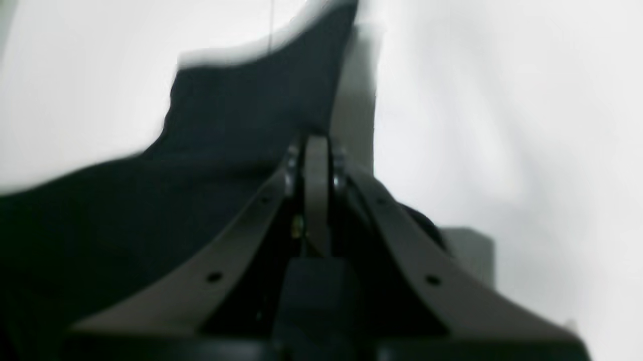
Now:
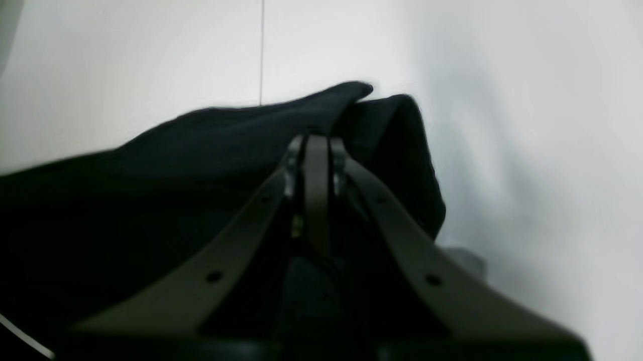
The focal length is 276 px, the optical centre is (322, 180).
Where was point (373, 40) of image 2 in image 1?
[394, 152]
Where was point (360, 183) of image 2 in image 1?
on the gripper
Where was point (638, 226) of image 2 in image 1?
out of view
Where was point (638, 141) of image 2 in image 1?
out of view
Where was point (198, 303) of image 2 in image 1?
on the gripper
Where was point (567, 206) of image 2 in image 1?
out of view
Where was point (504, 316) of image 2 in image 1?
on the gripper
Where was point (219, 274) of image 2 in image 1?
on the gripper
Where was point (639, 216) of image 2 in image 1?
out of view
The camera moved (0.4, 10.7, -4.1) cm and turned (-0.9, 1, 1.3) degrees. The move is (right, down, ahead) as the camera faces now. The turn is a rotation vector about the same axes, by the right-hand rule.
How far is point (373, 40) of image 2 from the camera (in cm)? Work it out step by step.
Match in image 1: (394, 152)
Lens distortion: small
Corrected for the turn = (394, 152) rotated by (0.9, -1, -1.3) degrees = (388, 146)
Parallax in y = 146 - 40 = 106 px
Pixels from centre = 146 - 180 = -34 px
Depth = (focal length * move down - pixels from centre * move ahead) / parallax = (276 * 10.7 - (-34) * (-4.1)) / 106 = (2953.2 - 139.4) / 106 = 2813.8 / 106 = 26.5 cm
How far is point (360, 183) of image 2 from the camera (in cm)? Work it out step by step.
Match in image 1: it moves with the camera, so can't triangulate
Depth ≈ 9.3 cm
